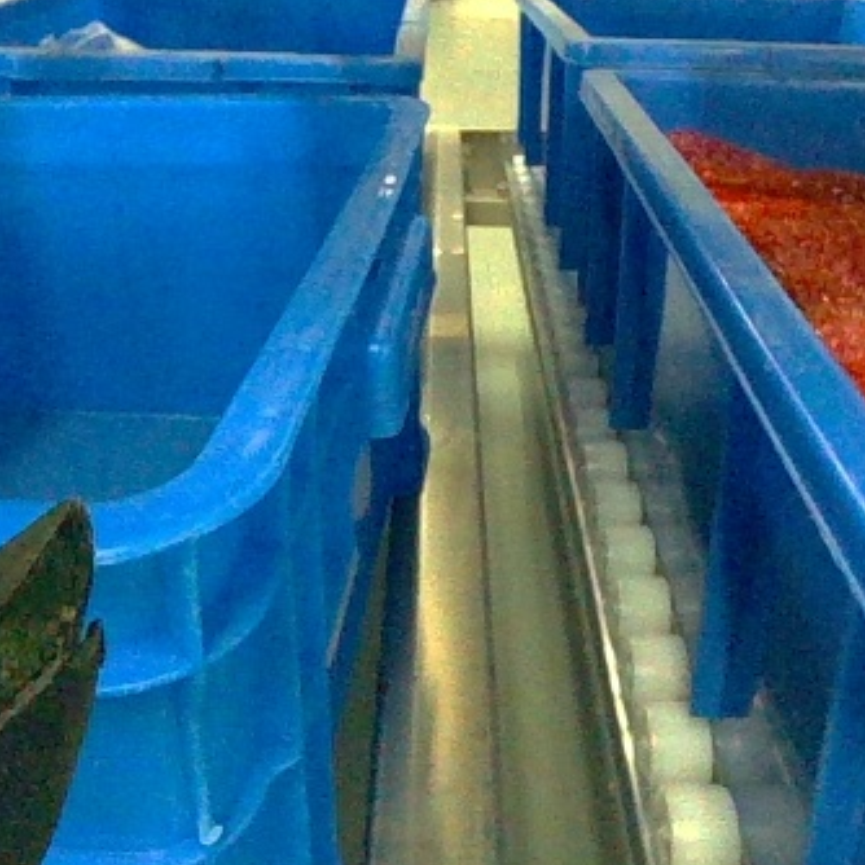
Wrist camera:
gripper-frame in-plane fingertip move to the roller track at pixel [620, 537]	Right by 76 mm and down by 265 mm.
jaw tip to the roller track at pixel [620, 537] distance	394 mm.
